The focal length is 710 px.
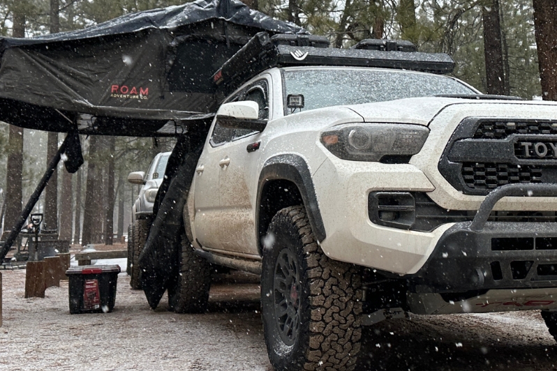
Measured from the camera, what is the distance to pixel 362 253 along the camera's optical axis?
357cm

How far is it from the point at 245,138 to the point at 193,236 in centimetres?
166

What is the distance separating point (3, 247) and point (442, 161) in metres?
5.76

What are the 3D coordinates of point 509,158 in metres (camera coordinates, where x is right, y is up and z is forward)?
(1.16, 0.13, 3.49)

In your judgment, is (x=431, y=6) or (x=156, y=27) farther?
(x=431, y=6)

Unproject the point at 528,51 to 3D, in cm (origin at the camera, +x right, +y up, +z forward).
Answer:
(721, 388, 1997)

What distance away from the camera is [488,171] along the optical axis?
138 inches

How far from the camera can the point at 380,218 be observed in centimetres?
350

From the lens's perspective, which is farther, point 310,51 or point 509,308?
point 310,51

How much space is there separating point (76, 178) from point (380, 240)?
150 feet

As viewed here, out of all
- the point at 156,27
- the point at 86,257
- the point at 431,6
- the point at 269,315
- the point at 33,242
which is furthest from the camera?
the point at 33,242

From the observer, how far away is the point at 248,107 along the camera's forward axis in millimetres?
4807

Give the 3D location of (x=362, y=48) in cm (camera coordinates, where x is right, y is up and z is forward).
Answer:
(73, 118, 603)

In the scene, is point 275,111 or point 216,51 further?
point 216,51

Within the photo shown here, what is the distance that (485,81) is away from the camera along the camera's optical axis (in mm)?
18884

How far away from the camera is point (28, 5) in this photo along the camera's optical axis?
930 inches

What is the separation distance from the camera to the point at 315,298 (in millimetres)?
3739

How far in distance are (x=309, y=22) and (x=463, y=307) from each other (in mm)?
9092

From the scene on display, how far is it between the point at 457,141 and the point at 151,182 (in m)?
8.47

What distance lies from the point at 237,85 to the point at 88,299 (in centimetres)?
284

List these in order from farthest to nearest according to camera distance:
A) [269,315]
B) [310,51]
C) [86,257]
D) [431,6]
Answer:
[86,257] > [431,6] > [310,51] > [269,315]

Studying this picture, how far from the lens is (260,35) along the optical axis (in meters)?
5.40

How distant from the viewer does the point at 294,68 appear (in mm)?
5342
